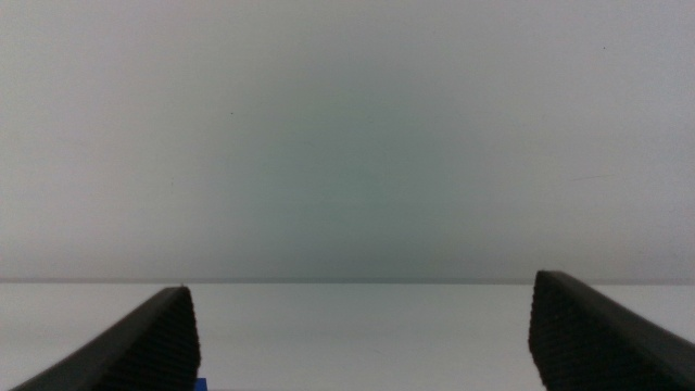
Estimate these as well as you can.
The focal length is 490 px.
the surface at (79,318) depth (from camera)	54.3cm
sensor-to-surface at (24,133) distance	63.2cm
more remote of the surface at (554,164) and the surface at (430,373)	the surface at (554,164)
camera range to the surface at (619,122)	61.5cm
